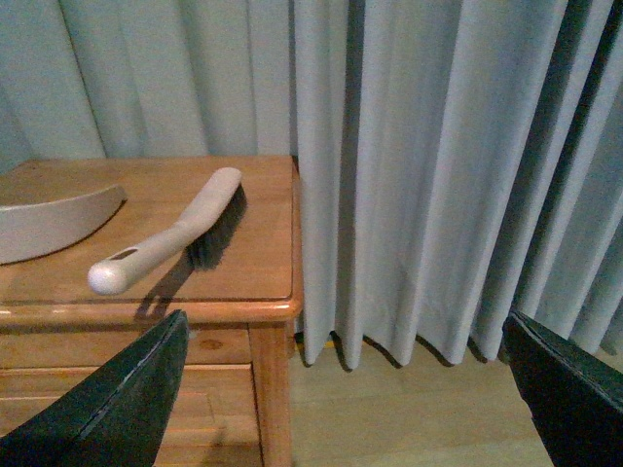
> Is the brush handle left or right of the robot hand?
left
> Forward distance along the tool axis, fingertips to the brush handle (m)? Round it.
0.13
